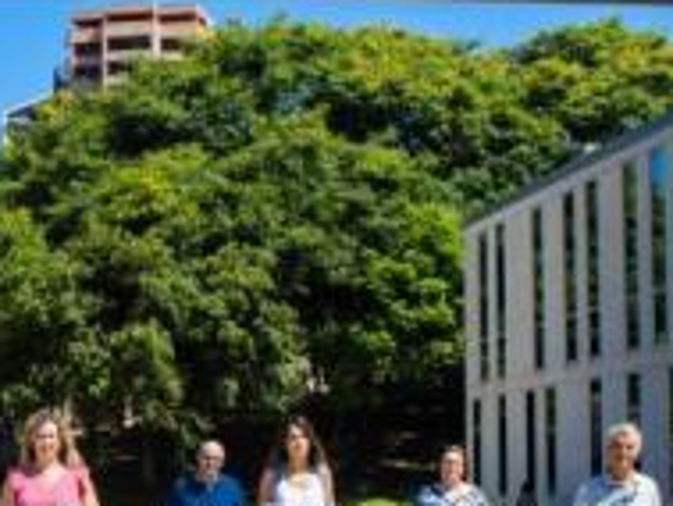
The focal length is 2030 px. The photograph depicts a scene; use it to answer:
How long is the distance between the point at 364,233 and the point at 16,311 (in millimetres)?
11175

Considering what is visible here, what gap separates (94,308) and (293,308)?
6.23 metres

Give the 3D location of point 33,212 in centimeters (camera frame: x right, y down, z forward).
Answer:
(-928, -129, 6223)

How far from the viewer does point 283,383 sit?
5590 centimetres

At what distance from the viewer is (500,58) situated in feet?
227

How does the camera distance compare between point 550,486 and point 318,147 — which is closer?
point 550,486

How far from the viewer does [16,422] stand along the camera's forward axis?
55684mm

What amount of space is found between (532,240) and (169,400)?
11.5 metres

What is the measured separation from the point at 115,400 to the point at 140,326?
2.11m

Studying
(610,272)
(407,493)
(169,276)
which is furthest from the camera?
(407,493)

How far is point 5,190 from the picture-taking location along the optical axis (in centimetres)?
6364

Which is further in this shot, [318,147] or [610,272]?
[318,147]

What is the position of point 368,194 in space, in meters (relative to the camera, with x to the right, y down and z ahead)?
(0.90, -1.69, 59.88)

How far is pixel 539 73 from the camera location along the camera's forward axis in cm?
6810

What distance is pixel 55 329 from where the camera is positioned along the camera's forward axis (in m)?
53.7

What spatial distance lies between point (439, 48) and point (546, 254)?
24.0 meters

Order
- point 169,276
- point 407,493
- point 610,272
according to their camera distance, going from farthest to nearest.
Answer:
1. point 407,493
2. point 169,276
3. point 610,272

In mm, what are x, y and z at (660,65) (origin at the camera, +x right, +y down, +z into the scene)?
(10302, -5967, 67857)

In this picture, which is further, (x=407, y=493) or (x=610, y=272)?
(x=407, y=493)

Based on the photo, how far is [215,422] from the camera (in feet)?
188

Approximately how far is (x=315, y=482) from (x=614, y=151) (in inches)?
1199

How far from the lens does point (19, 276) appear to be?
54.1 m

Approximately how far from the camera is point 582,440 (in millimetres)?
43107
